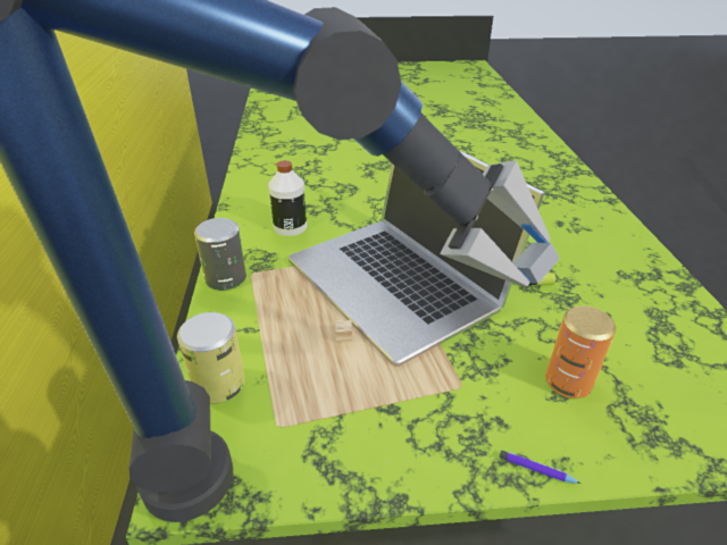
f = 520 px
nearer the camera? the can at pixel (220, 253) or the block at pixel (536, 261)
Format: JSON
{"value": "block"}
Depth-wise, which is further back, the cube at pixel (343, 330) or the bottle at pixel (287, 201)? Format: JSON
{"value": "bottle"}
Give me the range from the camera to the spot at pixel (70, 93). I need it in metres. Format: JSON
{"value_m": 0.352}
